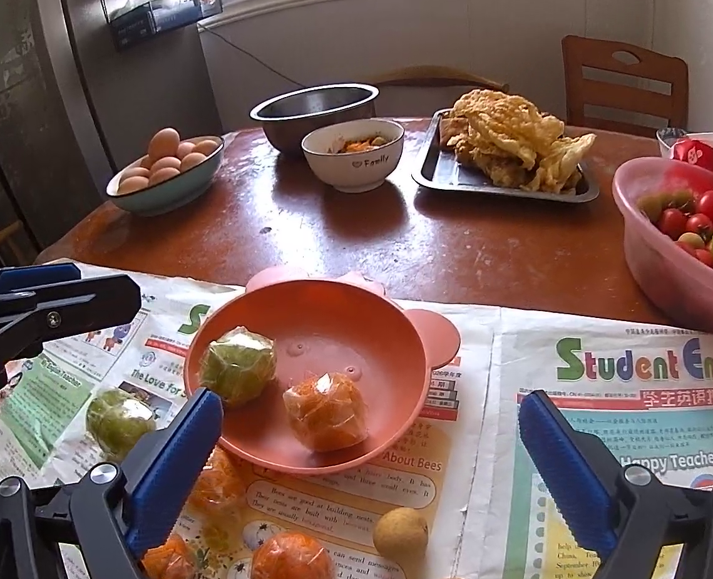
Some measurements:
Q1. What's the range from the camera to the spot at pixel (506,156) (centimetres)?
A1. approximately 38 centimetres

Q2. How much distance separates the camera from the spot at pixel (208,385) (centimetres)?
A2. approximately 20 centimetres

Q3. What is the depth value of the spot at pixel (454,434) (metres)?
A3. approximately 0.20 metres

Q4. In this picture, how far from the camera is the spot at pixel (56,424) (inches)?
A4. approximately 9 inches

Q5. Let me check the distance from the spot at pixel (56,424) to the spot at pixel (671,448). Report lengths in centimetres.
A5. approximately 44 centimetres

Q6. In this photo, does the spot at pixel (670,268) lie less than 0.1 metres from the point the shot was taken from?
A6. no

